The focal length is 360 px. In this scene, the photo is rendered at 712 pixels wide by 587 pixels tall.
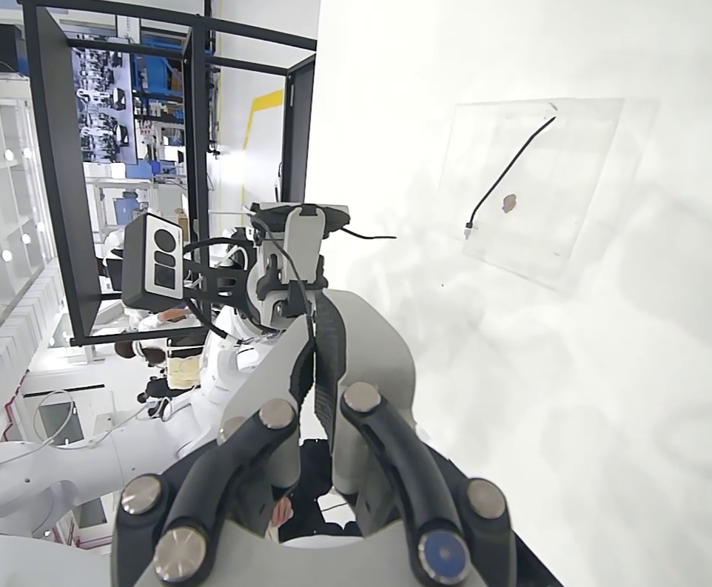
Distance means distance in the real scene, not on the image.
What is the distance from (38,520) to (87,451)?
8.4 centimetres

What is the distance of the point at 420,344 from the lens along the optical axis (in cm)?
38.5

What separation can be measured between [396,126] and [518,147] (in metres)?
0.166

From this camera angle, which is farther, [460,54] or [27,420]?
[27,420]

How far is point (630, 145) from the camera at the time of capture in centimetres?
20.6

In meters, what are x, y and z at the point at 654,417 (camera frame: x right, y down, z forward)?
(0.169, 0.071, 0.203)

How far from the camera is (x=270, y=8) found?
242.6 centimetres

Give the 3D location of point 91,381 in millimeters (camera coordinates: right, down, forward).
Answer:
(-3033, 1044, 3801)

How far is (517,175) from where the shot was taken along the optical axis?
0.892 feet

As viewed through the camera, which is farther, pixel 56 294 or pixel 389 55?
pixel 56 294

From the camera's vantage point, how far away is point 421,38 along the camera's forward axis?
352 millimetres

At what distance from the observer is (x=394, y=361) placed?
0.296 feet

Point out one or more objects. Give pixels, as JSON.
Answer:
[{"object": "clear sheet", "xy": [588, 200]}]

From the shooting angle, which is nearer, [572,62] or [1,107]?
[572,62]

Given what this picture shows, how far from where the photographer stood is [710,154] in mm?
175

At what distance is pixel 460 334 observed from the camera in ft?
1.092

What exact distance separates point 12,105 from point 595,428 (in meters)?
5.962

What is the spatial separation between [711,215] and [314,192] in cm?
50.3
